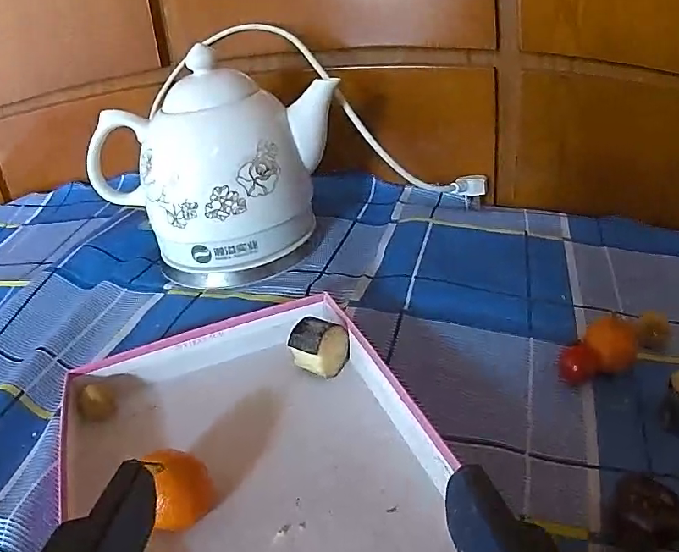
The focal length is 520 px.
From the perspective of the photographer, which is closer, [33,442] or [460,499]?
[460,499]

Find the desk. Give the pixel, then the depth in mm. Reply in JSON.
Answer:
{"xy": [481, 267], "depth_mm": 429}

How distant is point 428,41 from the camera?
48.8 centimetres

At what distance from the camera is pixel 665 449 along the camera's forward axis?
10.15 inches

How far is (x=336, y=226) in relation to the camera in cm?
51.7

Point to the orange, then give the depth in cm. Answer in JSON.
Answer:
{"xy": [184, 487], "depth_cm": 22.6}

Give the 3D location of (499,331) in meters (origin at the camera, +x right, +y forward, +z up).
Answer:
(0.115, 0.358, -0.038)

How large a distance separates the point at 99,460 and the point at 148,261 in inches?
9.87

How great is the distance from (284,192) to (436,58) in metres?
0.230

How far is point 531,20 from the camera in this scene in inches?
17.61

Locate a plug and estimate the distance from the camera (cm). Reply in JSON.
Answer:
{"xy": [468, 186], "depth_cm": 52.8}

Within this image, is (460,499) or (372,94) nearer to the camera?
(460,499)

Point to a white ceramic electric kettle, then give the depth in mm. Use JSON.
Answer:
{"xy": [223, 173], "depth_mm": 391}

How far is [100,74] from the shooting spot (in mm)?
593

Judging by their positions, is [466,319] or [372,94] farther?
[372,94]

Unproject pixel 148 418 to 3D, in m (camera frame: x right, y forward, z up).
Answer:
(-0.120, 0.303, -0.089)

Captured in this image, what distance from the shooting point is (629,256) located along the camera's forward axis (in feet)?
1.439

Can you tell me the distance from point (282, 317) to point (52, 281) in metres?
0.257

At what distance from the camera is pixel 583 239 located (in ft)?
1.532

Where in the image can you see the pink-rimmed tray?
[388,368]

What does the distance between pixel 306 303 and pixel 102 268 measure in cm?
24.4

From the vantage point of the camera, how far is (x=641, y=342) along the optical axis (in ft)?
1.114
